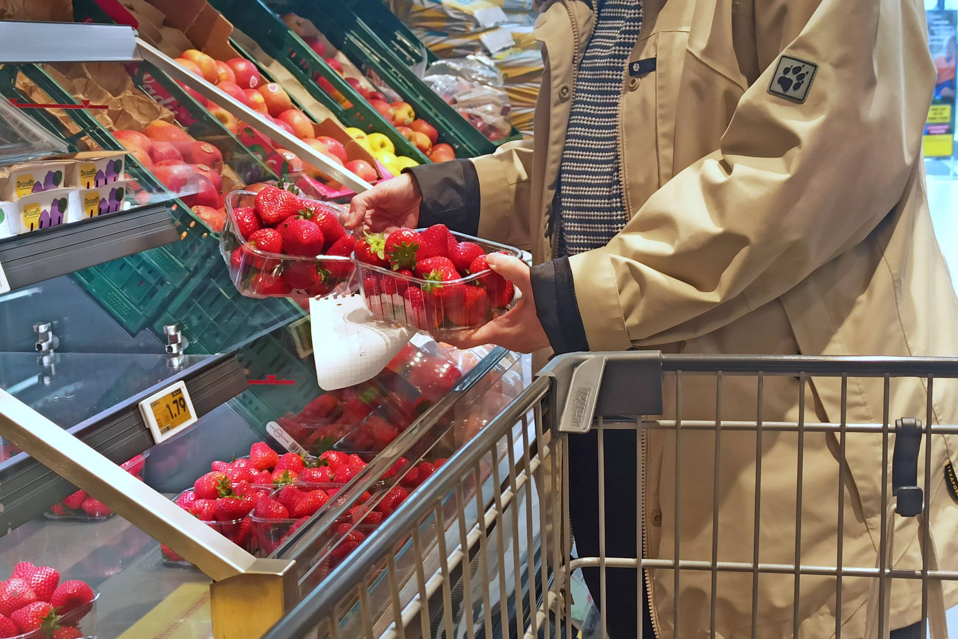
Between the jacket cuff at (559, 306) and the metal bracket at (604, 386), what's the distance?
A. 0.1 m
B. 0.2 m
B
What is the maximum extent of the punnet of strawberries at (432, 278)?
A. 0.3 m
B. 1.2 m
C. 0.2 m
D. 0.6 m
C
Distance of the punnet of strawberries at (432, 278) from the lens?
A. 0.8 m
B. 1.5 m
B
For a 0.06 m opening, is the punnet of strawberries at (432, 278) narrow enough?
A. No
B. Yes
A
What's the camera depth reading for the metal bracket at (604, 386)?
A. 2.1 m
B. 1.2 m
B
